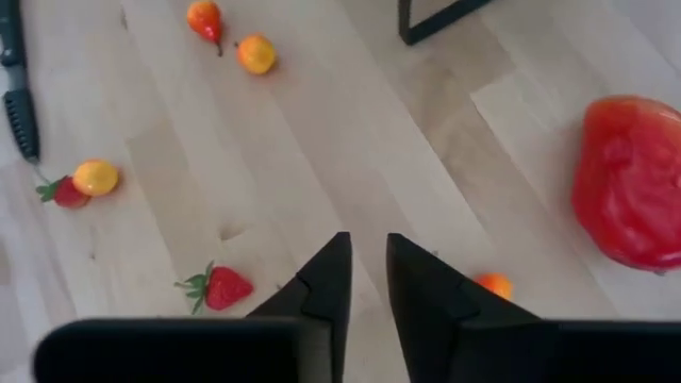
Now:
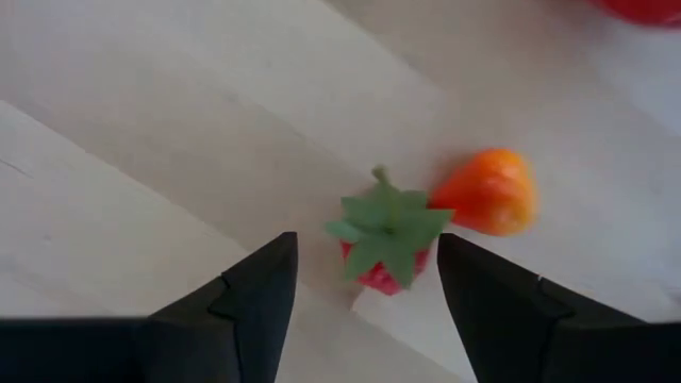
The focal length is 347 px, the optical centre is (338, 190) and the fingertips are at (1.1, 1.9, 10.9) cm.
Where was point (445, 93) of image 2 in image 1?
[492, 243]
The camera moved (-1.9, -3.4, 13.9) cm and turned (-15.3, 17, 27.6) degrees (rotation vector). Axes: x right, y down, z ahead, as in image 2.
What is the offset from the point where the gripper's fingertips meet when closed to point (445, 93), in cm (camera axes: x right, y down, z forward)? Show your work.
In image 1: (492, 243)
Lens distortion: small
Corrected for the turn = (492, 243) rotated by (15.3, -17, -27.6) degrees = (370, 103)
Parallax in x = 370 − 445 = -75 px
Pixels from centre = 370 − 338 = 32 px
Depth = (focal length × move right − pixels from centre × move ahead) ÷ parallax = (347 × (-1.9) − 32 × 13.9) ÷ (-75) = (-659.3 − 444.8) ÷ (-75) = -1104.1 ÷ (-75) = 14.7 cm
Right of the camera = (x − centre x) × depth ÷ focal length = (445 − 338) × 14.7 ÷ 347 = 4.5 cm
Down from the camera = (y − centre y) × depth ÷ focal length = (93 − 190) × 14.7 ÷ 347 = -4.1 cm
Offset = (right, down, depth) − fingertips = (4.5, -4.1, 14.7) − (1.1, 1.9, 10.9) = (3.4, -6.0, 3.8) cm
Between the fingers? no
